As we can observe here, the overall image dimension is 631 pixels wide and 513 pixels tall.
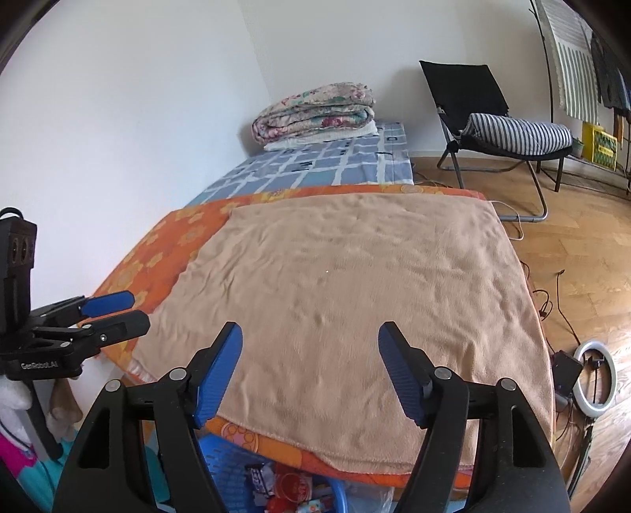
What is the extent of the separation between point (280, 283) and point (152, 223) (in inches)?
32.38

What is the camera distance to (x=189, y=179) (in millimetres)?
1054

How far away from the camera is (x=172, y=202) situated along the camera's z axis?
3.197 ft

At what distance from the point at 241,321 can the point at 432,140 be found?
182.5cm

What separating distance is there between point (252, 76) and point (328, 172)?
1305 mm

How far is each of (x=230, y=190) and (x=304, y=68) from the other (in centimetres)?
126.9

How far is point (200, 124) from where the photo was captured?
106.3cm

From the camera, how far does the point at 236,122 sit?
1315 mm

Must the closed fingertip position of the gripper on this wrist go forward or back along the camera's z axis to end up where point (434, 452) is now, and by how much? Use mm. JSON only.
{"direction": "back", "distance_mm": 88}

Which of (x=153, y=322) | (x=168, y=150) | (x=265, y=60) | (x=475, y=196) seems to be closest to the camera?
(x=153, y=322)

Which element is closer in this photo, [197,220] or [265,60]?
[197,220]

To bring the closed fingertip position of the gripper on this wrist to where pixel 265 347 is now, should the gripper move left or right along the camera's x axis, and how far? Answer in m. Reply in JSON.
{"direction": "left", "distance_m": 0.060}

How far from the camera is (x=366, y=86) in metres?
1.25

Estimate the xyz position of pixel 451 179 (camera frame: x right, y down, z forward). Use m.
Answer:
(0.854, -0.503, 1.229)

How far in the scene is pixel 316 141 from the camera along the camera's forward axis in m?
1.27

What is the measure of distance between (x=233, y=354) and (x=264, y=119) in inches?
57.22

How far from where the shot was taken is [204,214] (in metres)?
0.76

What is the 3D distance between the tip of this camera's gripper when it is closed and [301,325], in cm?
19.7

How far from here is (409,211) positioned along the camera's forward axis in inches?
18.23

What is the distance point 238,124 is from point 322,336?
1.51 m

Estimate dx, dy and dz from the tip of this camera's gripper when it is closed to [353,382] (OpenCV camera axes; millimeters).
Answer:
(46, 97, 114)

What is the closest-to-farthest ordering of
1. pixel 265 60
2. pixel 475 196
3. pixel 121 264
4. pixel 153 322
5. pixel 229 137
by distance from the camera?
pixel 153 322, pixel 475 196, pixel 121 264, pixel 229 137, pixel 265 60

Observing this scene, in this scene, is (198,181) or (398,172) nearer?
(398,172)

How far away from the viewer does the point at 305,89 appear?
1516mm

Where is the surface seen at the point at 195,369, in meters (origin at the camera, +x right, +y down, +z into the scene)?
(-0.043, 0.040, 0.078)

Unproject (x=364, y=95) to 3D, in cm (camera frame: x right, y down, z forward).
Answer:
(27.9, -86.3, 101.7)

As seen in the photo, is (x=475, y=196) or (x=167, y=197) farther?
(x=167, y=197)
